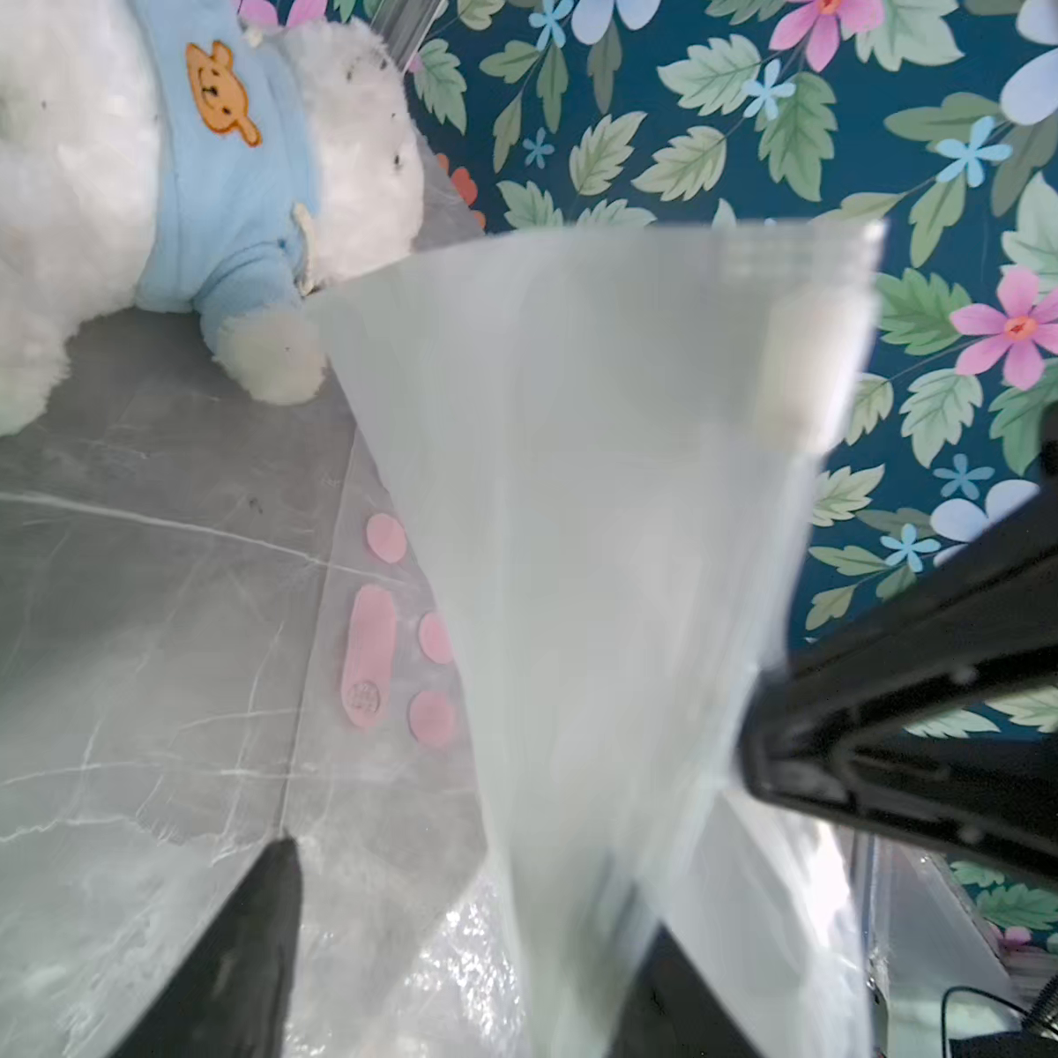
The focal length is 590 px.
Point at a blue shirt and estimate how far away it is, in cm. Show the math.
Pixel: (224, 266)
Opposite edges: (162, 174), (315, 172)
Size in pixels = sqrt((315 - 162)^2 + (174 - 172)^2) = 153 px
True size: about 6.9 cm
Depth = focal length * true size / size in pixels = 590 * 6.9 / 153 = 26.6 cm
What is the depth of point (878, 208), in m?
0.421
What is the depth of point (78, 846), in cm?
19.3
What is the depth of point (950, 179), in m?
0.395
